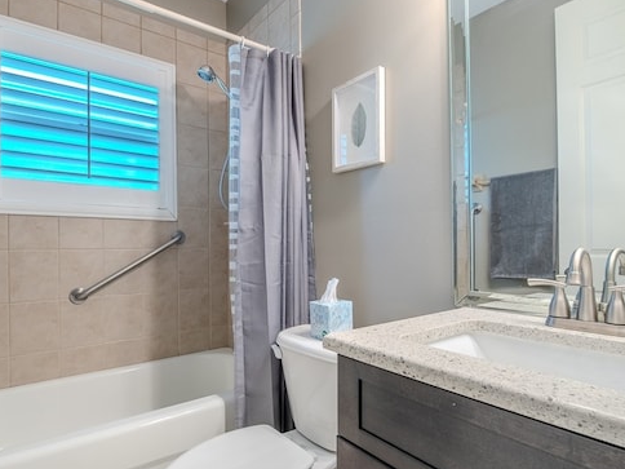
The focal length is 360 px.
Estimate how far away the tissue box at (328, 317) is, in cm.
121.3
